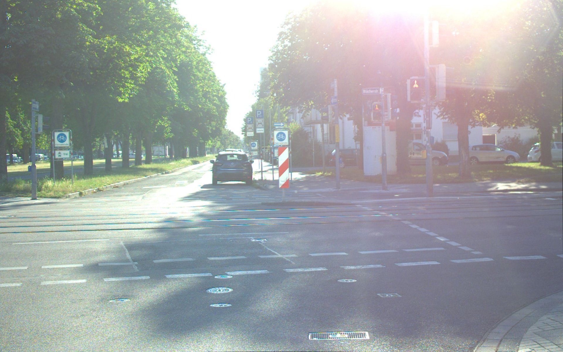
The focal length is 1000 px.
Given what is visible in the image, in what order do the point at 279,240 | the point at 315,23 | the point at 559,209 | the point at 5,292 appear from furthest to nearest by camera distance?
the point at 315,23 > the point at 559,209 > the point at 279,240 > the point at 5,292

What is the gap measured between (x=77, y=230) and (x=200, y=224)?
2.28 m

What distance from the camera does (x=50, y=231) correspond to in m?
17.8

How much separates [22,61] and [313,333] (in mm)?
30880

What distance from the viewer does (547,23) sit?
33.3 m

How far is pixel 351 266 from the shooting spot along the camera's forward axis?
40.3ft

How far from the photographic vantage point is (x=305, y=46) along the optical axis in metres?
48.2

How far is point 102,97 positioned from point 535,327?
53.4 m

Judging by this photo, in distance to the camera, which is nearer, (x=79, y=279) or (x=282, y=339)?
(x=282, y=339)

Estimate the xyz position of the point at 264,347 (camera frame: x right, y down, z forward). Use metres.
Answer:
(-0.12, 1.35, 7.81)

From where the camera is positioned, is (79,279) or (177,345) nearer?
(177,345)

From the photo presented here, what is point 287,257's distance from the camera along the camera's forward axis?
44.1ft

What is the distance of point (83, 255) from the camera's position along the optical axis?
14.0m

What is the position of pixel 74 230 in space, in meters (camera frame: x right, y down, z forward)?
(-3.66, 1.02, 17.91)

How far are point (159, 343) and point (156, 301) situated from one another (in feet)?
6.65

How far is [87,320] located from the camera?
359 inches

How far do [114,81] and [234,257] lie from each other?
131ft

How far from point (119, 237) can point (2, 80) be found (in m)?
21.0

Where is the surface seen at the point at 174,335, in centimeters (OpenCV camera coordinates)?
(-87, 134, 832)

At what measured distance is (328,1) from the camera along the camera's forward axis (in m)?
46.8

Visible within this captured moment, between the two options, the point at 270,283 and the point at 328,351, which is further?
the point at 270,283

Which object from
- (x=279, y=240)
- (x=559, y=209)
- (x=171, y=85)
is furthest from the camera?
(x=171, y=85)

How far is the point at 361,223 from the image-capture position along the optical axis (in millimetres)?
17995
